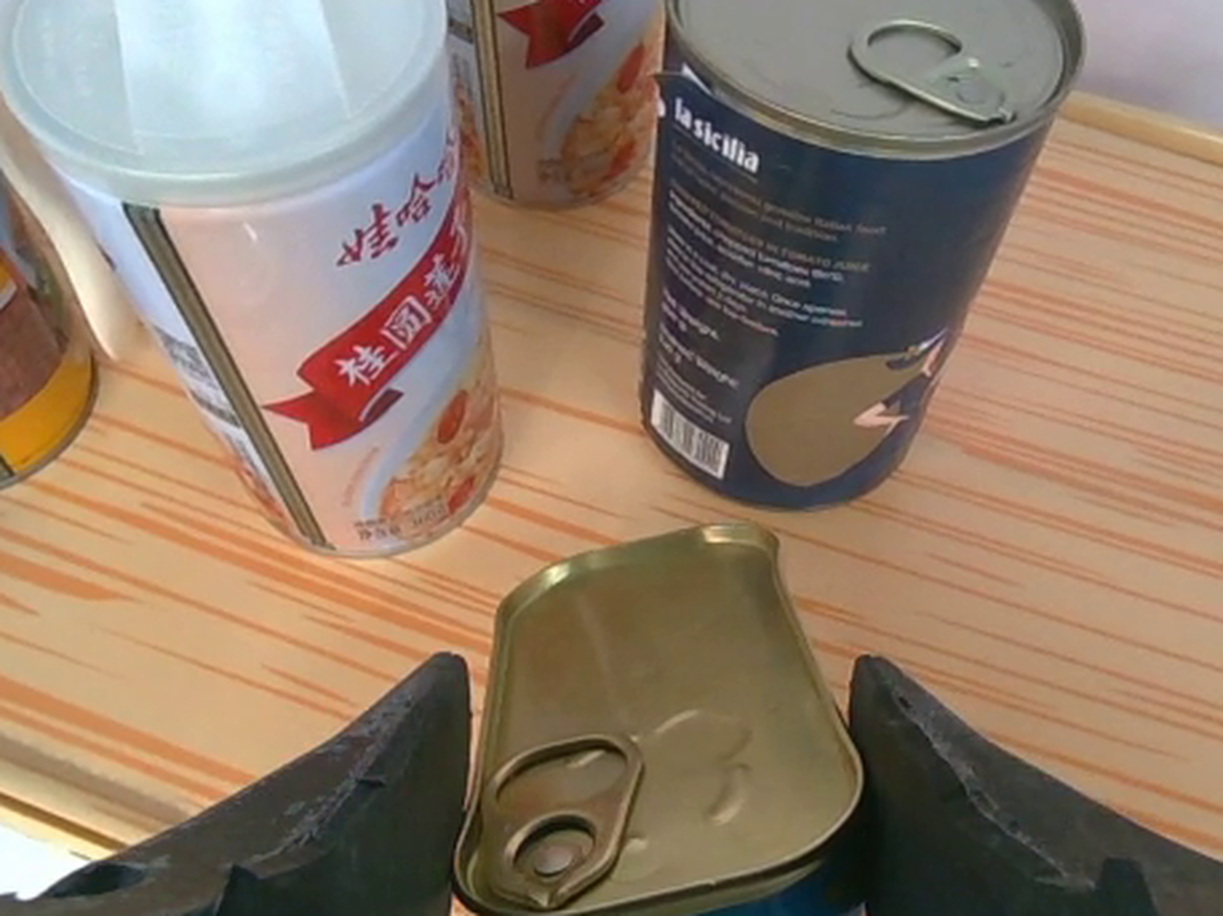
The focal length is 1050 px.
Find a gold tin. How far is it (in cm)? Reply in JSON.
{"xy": [671, 775], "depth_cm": 12.8}
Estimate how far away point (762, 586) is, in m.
0.150
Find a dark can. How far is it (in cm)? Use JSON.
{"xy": [866, 73], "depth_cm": 17.8}
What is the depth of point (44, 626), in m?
0.231
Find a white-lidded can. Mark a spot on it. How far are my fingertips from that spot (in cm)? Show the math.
Where the fingertips would meet: pixel (662, 678), depth ~ 14.9 cm
White-lidded can: pixel (289, 247), depth ~ 15.8 cm
Forward = object depth - fingertip depth = 15.8 - 14.9 = 0.9 cm
Right of the fingertips ~ -5.7 cm
Down from the fingertips ~ -6.4 cm
Distance = sqrt(forward**2 + right**2 + down**2) = sqrt(0.9**2 + (-5.7)**2 + (-6.4)**2) = 8.6 cm
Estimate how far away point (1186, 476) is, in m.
0.269
